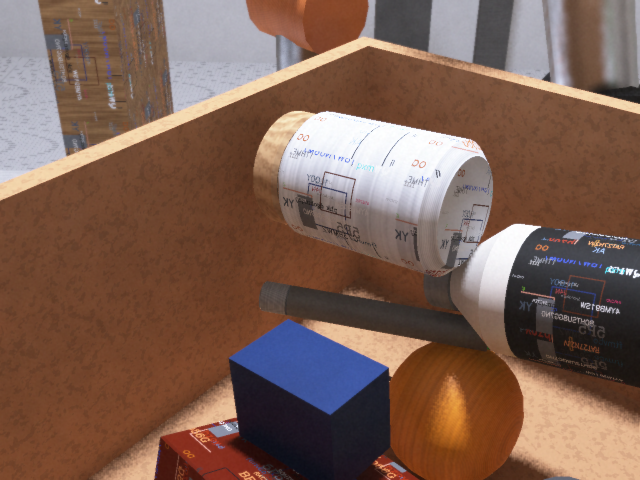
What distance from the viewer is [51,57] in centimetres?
139.9

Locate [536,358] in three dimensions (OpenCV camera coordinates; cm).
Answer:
(9.2, 5.0, 33.4)

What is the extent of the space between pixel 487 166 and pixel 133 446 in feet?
0.777

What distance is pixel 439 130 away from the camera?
46.2cm

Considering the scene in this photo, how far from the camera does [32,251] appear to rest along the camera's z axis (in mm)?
328

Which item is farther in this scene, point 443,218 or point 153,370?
point 153,370

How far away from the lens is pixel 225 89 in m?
3.292

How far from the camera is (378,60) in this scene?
46.9 centimetres

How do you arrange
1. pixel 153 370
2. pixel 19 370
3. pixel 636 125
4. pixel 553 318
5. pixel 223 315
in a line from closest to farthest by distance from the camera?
pixel 553 318 < pixel 19 370 < pixel 636 125 < pixel 153 370 < pixel 223 315

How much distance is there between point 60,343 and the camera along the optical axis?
0.357 metres

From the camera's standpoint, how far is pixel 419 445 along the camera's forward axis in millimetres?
367

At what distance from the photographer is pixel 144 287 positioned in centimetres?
38.8

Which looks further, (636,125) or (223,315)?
(223,315)

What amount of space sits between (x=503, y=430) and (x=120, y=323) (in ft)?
0.620

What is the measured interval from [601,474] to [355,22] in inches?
12.20

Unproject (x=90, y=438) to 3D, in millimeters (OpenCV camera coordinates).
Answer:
(-115, 99, 394)

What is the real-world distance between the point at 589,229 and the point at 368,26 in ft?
10.394
